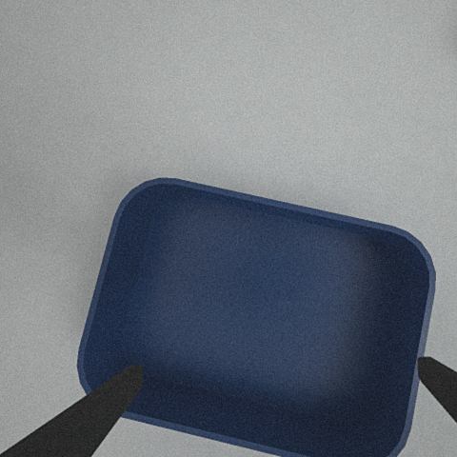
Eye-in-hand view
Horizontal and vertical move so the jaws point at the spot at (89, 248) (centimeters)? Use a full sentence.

To line the gripper up with the spot at (89, 248), it should move 12.5 centimeters left and 3.9 centimeters up.

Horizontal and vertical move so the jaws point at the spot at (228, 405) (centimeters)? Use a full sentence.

To line the gripper up with the spot at (228, 405), it should move 2.8 centimeters left and 5.2 centimeters down.

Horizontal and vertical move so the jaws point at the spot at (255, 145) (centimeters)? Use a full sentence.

To line the gripper up with the spot at (255, 145), it should move 1.4 centimeters left and 11.0 centimeters up.

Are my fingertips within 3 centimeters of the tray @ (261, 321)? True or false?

False.

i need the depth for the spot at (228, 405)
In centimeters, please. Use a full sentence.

Relative to the camera, the spot at (228, 405) sits at a depth of 17.0 centimeters.

